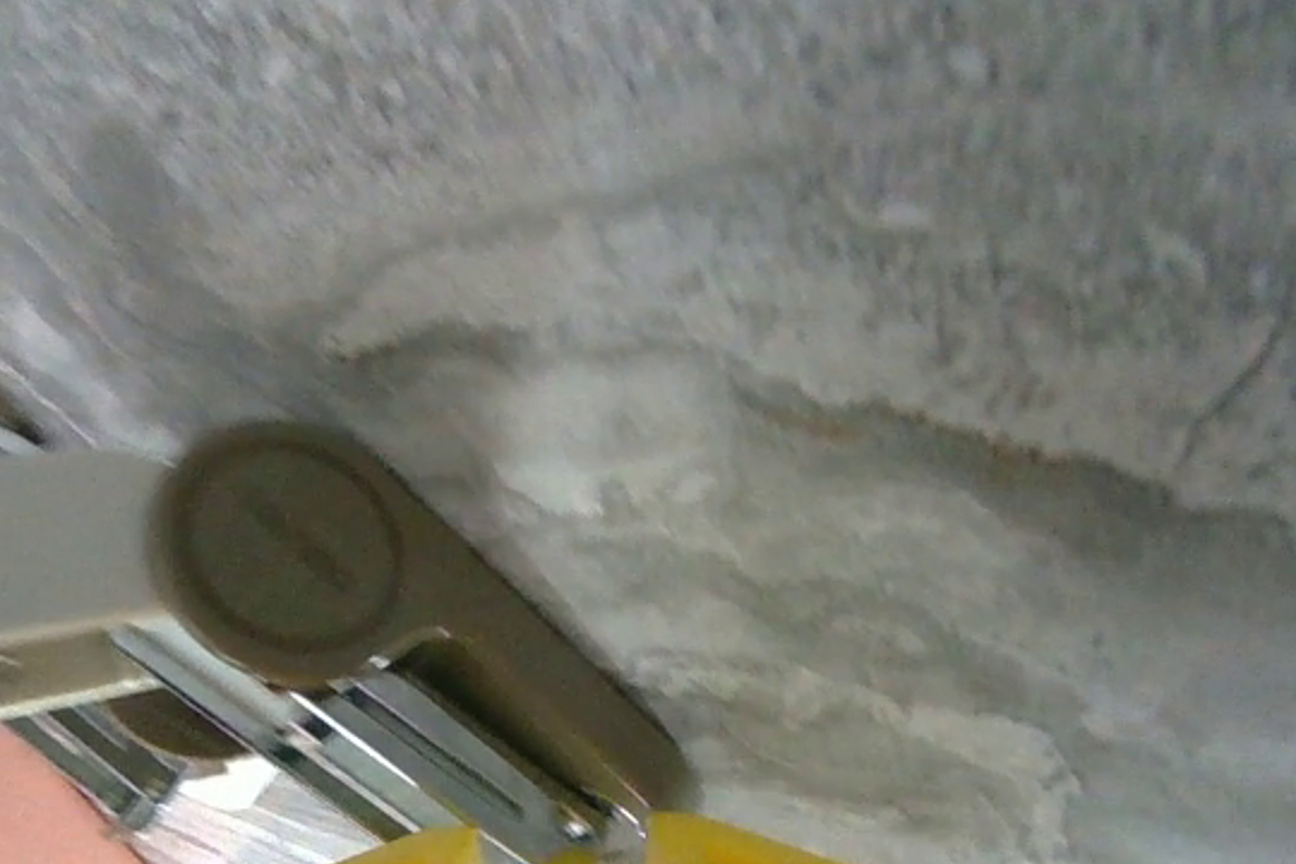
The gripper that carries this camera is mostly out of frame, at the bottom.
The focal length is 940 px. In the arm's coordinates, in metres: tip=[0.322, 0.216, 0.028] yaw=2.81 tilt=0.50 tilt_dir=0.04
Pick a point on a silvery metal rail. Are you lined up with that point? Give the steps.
Silvery metal rail: at (421, 759)
Spot straight below the gripper: (568, 857)
Offset right in the picture ≈ -0.013 m
Offset up in the picture ≈ 0.011 m
Picture right, in the arm's axes = (cos(yaw), sin(yaw)) = (cos(2.81), sin(2.81)) = (-0.946, 0.326)
Picture up, in the arm's axes = (-sin(yaw), cos(yaw)) = (-0.326, -0.946)
Move = offset right × picture right + offset up × picture up = -0.013 × (-0.946, 0.326) + 0.011 × (-0.326, -0.946) = (0.009, -0.015) m
Target = tip + move = (0.322, 0.216) + (0.009, -0.015) = (0.331, 0.201) m
Length of the move = √(0.009² + (-0.015)²) = 0.017 m
Lined up (within 0.02 m)? 0.017 < 0.02, so yes
